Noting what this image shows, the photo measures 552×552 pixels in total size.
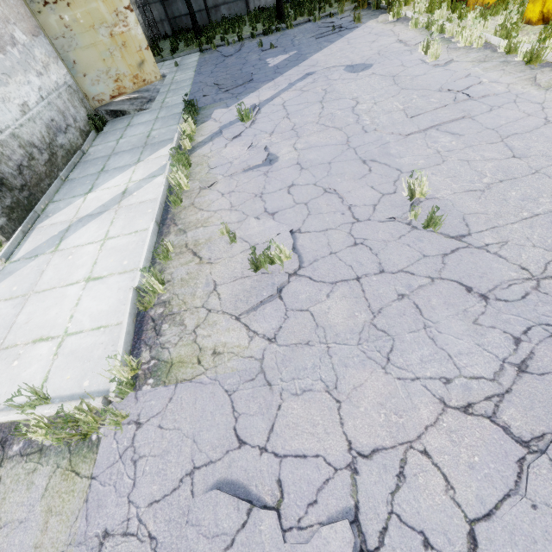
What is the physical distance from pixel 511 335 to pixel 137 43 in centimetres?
1317

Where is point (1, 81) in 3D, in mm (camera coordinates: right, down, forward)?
(-6318, -4473, 6348)

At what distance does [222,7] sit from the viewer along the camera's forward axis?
19922 mm

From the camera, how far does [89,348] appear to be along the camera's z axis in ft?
11.8

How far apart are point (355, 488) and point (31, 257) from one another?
6.39 m

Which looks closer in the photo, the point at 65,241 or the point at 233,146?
the point at 65,241

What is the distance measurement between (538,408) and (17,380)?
557cm

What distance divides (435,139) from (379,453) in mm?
5369

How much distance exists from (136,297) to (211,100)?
8037 millimetres

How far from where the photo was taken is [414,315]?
119 inches

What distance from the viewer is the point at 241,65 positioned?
1137 centimetres

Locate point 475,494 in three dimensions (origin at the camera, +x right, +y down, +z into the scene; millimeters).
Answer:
(1479, 1620, 2045)

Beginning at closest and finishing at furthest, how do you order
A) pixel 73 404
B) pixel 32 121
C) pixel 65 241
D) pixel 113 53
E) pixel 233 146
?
1. pixel 73 404
2. pixel 65 241
3. pixel 233 146
4. pixel 32 121
5. pixel 113 53

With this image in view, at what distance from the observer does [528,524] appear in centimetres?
189

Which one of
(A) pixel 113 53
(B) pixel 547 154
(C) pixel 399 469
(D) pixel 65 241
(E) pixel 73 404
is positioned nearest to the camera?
(C) pixel 399 469

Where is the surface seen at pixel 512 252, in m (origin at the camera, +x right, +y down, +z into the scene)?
(2.83, -0.28, 3.30)

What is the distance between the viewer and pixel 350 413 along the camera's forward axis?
8.33 ft

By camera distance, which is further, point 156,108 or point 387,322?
point 156,108

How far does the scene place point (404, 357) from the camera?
9.07 feet

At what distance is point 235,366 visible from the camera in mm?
3043

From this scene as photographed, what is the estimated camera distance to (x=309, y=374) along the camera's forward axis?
2836mm

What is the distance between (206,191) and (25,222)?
3.98m

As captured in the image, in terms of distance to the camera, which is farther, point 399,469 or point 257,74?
point 257,74
